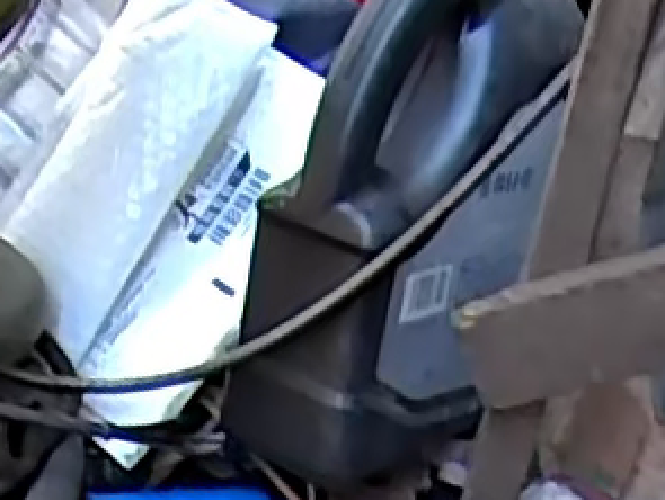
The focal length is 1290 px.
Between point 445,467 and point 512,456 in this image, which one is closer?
point 512,456

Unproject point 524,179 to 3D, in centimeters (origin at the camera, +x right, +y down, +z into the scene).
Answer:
(9.8, -3.6, 66.3)

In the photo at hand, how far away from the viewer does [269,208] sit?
2.017 ft

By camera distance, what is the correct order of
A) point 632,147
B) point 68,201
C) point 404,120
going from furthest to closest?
1. point 68,201
2. point 404,120
3. point 632,147

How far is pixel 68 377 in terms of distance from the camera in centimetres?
65.0

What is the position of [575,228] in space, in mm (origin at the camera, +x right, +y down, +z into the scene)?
(103, -9, 556)

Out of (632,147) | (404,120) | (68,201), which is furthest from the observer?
(68,201)

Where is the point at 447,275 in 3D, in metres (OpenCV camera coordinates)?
(0.056, 0.012, 0.637)

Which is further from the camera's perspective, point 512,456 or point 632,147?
point 512,456

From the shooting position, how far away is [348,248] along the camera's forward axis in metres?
0.59

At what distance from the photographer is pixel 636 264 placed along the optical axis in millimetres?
545

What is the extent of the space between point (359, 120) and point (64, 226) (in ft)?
0.61

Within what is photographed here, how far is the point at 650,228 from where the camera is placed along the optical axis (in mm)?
711

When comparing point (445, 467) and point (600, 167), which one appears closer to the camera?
point (600, 167)

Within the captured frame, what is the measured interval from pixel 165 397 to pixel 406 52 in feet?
0.70

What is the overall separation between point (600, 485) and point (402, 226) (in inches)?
8.24

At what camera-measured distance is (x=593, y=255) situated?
0.56m

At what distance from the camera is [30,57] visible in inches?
27.04

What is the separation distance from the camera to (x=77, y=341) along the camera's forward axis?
681mm

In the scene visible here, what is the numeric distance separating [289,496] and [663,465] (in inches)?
8.12

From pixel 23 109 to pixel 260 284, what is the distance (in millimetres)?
187

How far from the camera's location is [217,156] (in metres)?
0.70

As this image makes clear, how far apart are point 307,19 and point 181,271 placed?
156 millimetres
